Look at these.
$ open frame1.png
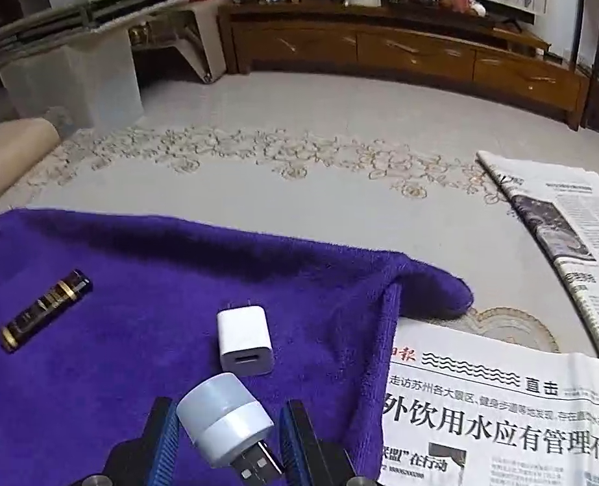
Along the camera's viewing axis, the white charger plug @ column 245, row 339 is 0.196 m out.
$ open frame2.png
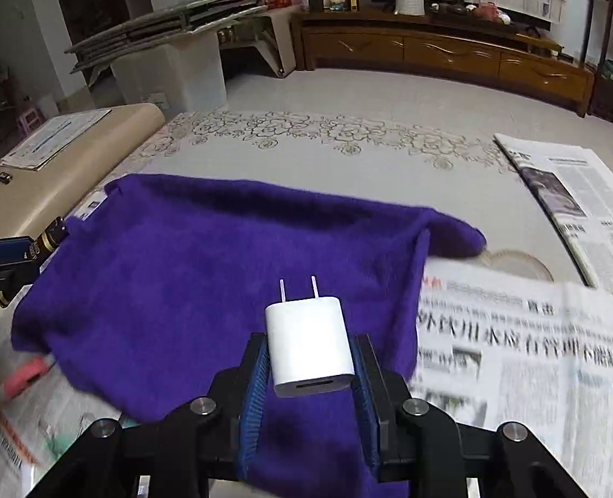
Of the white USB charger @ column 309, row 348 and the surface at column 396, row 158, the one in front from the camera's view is the white USB charger @ column 309, row 348.
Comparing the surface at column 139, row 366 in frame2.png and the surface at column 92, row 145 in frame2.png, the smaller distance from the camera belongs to the surface at column 139, row 366 in frame2.png.
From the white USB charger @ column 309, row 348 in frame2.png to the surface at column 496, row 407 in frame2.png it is 0.161 m.
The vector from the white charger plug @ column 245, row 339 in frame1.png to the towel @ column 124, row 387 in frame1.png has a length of 0.078 m.
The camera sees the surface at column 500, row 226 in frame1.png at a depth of 0.320 m.
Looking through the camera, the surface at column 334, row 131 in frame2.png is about 0.431 m away.
